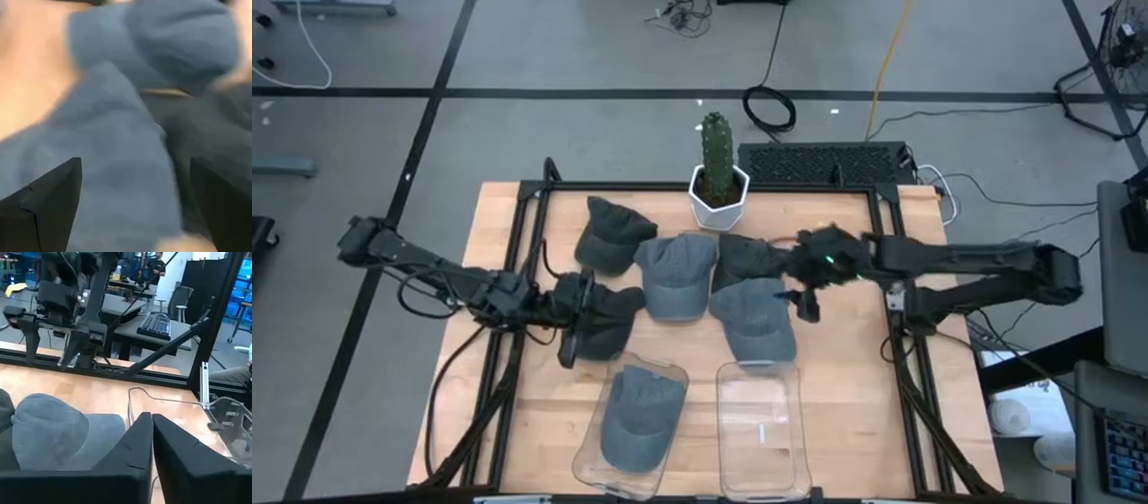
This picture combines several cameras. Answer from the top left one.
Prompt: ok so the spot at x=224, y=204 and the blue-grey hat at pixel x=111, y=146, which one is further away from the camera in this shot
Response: the blue-grey hat at pixel x=111, y=146

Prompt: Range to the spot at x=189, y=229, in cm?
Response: around 20.1cm

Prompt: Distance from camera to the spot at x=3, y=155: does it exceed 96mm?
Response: yes

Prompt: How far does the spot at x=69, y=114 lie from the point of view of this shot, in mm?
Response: around 208mm

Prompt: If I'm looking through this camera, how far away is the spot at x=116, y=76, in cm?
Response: around 21.5cm

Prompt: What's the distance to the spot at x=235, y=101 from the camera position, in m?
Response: around 0.223m

